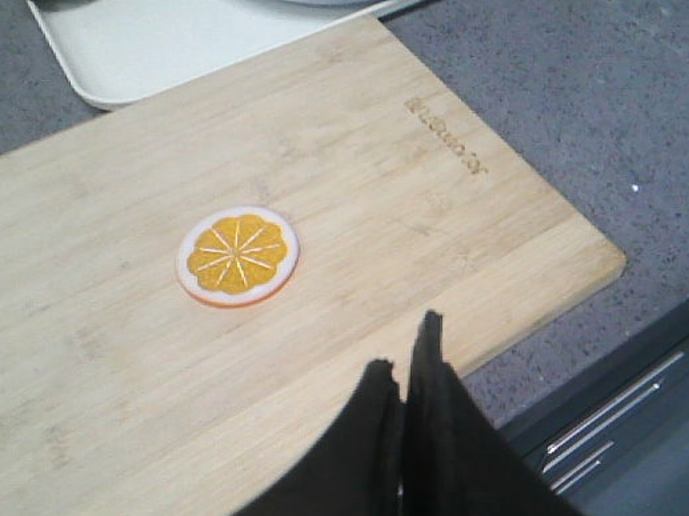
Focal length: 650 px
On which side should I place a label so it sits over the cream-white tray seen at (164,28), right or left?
Left.
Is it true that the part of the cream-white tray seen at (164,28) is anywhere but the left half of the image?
No.
